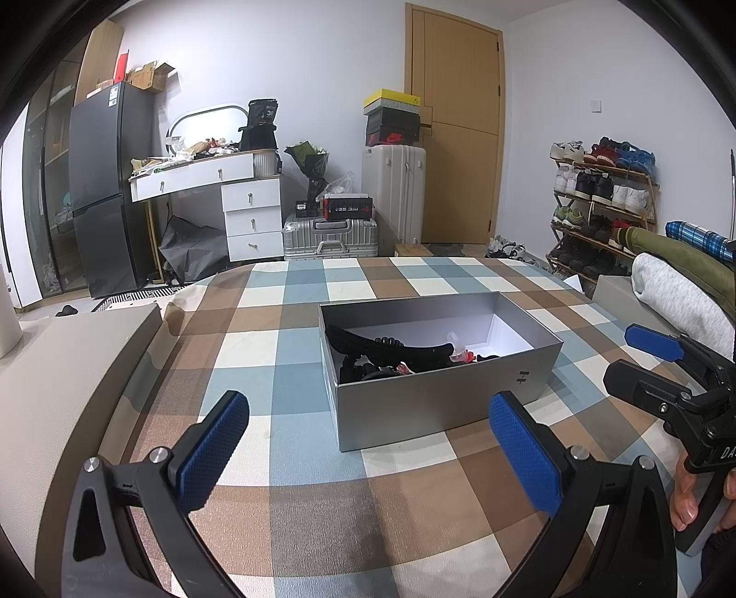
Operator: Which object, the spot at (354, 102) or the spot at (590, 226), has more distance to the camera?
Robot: The spot at (354, 102).
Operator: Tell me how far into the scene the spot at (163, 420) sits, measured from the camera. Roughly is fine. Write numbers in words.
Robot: Seven inches.
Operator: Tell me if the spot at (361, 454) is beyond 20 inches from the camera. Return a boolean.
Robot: False
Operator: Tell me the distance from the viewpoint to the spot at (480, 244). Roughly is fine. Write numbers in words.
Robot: Ninety inches.
